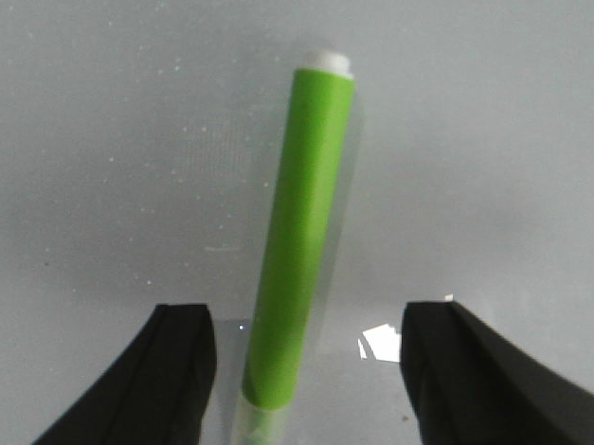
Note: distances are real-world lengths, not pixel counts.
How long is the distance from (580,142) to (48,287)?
16.2 centimetres

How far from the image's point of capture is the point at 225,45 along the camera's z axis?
0.429 ft

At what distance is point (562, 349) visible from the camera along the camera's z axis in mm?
142

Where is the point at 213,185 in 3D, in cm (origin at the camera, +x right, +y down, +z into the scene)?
(-2.5, -1.1, 13.8)

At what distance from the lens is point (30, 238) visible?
5.61 inches

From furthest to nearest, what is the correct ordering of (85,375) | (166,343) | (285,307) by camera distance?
1. (85,375)
2. (285,307)
3. (166,343)

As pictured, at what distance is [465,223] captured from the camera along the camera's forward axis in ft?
0.45

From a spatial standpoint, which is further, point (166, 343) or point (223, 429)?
point (223, 429)

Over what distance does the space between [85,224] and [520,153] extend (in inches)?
5.05

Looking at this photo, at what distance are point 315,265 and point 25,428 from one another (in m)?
0.11

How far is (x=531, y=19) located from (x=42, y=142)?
0.465 ft

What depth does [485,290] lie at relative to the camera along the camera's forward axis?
0.14 m

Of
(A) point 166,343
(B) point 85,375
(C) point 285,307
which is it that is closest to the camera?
(A) point 166,343

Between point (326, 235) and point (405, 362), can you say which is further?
point (326, 235)

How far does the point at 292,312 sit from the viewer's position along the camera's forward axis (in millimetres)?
129

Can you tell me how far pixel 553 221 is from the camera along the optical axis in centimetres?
13.5

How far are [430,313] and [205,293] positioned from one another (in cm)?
7.0

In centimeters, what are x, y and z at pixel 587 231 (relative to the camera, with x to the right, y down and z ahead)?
(8.3, 0.3, 13.5)

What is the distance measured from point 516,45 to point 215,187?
0.304 ft

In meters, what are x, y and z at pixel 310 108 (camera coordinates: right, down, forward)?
(0.003, -0.029, 0.118)

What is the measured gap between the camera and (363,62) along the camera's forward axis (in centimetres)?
13.0

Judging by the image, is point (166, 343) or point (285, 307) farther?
point (285, 307)

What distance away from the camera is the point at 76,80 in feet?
0.44
